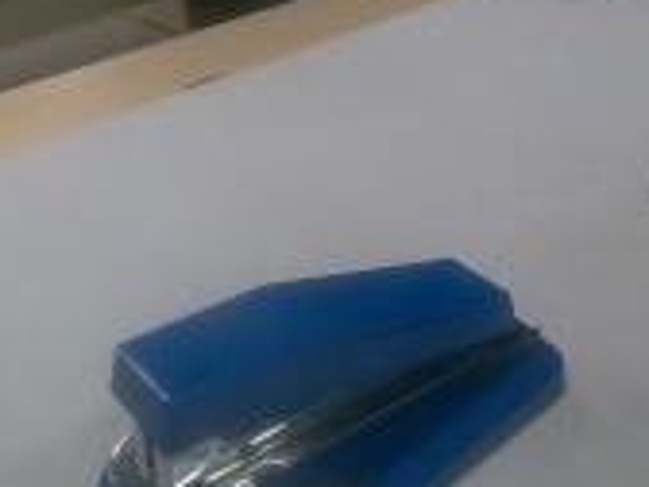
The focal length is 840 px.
Guess how far the point at (550,229) is from the lens. Answer in centimetres. Reply in plain English. Along the camera's viewing axis, the point at (550,229) is 32.1cm out.
What's the z-distance of the point at (353,52) from the camera in centimetres? Reply in plain English. Seen from the camera, the point at (353,52) lies at a depth of 45.5cm.
camera to the point at (168,345) distance pls
Answer in centimetres. Reply in plain English. From the viewpoint of this photo, the point at (168,345) is 17.0cm away.
What's the distance from my viewpoint to the point at (113,249) in centimetres? Reply in plain English. The range from the camera to the point at (113,249) is 29.6cm.
Of the two, the point at (395,9) and the point at (600,106), which is closest to the camera? Reply in plain English. Comparing the point at (395,9) with the point at (600,106), the nearer to the camera is the point at (600,106).
Can you tell how far the point at (581,179) is from the camera in centimetres? Reply in plain English. As far as I can tell, the point at (581,179) is 35.3cm from the camera.
